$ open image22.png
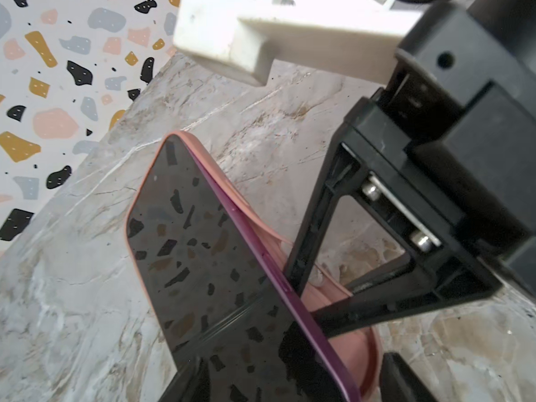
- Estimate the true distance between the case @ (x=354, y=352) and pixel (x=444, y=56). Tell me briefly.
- Roughly 10.2 cm in a straight line.
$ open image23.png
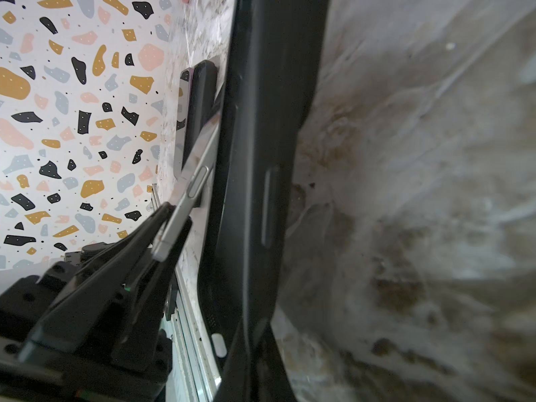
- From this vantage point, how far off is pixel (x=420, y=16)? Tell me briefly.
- Roughly 7.5 cm from the viewpoint.
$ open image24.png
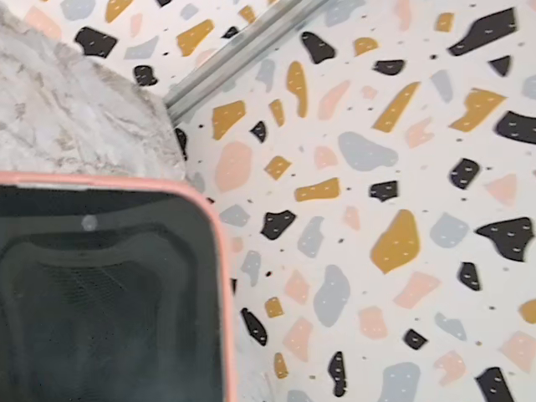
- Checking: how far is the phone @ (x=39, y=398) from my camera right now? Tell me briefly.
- 9.4 cm or so.
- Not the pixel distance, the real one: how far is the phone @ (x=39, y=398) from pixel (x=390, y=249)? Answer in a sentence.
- It comes to 58.2 cm.
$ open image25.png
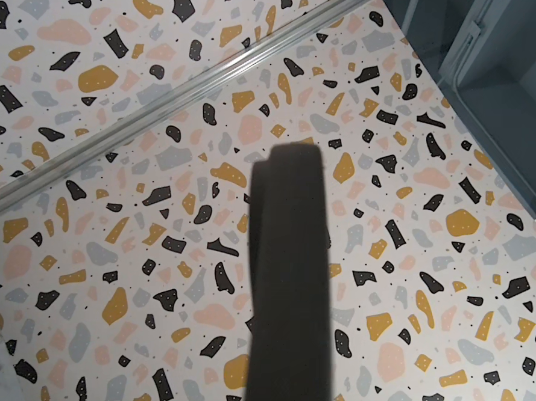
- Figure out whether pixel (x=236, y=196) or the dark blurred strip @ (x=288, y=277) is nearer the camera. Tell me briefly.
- The dark blurred strip @ (x=288, y=277), by the look of it.
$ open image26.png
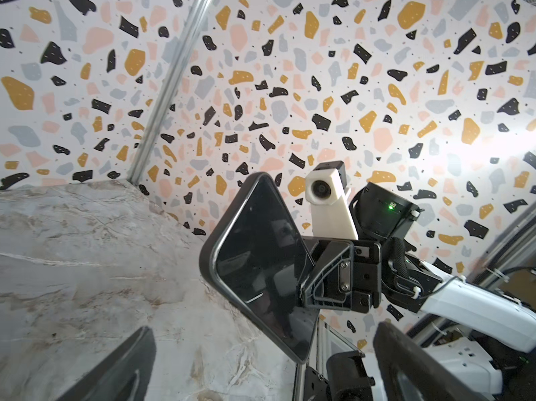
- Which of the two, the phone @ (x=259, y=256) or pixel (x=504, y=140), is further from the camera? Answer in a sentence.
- I'd go with pixel (x=504, y=140).
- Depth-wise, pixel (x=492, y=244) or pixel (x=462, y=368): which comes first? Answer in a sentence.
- The closer one is pixel (x=462, y=368).
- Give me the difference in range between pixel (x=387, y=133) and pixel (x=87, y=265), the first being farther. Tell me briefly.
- Approximately 22.7 cm.
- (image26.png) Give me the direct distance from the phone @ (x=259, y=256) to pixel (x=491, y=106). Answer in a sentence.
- My estimate is 77.2 cm.
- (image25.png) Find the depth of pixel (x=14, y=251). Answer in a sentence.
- Pixel (x=14, y=251) sits about 77.9 cm away.
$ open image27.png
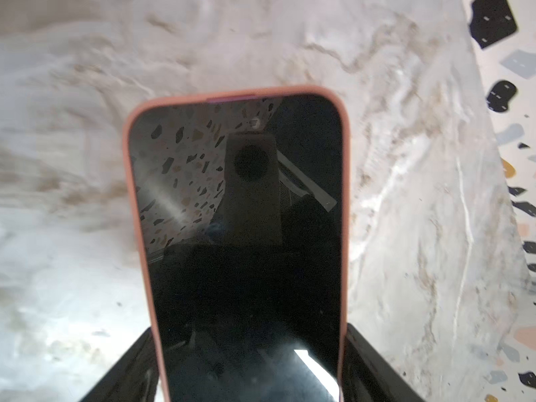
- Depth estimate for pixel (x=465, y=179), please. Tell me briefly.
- Close to 31.0 cm.
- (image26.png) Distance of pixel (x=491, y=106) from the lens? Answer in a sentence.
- It's about 59.5 cm away.
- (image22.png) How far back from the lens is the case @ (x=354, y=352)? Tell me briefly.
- 11.8 cm, roughly.
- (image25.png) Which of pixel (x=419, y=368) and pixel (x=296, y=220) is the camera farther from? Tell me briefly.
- Looks like pixel (x=419, y=368).
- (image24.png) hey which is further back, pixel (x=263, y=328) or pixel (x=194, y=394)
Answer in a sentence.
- Pixel (x=263, y=328) sits farther back.
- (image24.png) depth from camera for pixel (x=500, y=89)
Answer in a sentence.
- The camera is 64.5 cm from pixel (x=500, y=89).
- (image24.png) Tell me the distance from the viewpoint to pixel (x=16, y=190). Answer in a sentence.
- It's 9.9 cm away.
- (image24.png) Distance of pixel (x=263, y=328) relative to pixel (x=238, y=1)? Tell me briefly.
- Around 35.8 cm, point to point.
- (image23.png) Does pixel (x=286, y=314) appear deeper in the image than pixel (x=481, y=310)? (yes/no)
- Yes.
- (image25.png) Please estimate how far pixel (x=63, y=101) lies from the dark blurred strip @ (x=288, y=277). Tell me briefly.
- About 75.2 cm, straight-line.
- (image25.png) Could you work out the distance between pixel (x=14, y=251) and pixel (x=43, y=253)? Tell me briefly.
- Close to 5.6 cm.
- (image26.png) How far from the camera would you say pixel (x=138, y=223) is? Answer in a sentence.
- I'd estimate 60.1 cm.
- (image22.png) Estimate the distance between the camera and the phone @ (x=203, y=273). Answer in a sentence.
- Its depth is about 14.1 cm.
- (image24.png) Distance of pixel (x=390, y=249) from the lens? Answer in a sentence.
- It's 65.5 cm away.
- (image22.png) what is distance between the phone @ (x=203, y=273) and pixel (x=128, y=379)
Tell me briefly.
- 23.8 cm
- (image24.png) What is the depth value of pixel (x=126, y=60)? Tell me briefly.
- Roughly 67.8 cm from the viewpoint.
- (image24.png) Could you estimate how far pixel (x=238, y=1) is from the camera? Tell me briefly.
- 69.3 cm or so.
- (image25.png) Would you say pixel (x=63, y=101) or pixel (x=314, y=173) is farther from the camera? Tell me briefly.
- pixel (x=63, y=101)
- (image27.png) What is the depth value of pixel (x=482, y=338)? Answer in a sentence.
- It's roughly 46.8 cm from the lens.
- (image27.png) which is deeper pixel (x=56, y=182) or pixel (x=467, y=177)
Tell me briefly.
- Probably pixel (x=467, y=177).
